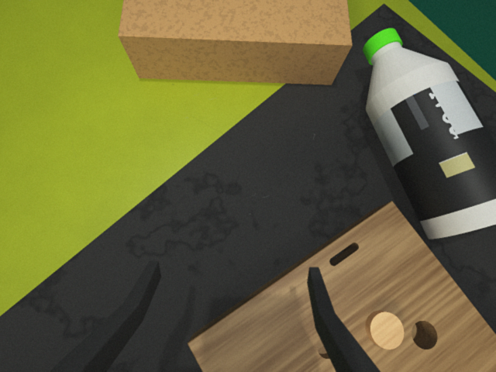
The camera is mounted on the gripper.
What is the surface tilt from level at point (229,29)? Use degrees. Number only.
0
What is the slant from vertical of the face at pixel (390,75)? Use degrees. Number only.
34
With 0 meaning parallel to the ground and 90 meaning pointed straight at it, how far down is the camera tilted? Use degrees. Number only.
74
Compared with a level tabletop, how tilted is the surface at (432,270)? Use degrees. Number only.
0
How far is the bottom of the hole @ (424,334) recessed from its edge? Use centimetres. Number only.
2.4
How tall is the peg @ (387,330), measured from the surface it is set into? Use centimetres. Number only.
0.8
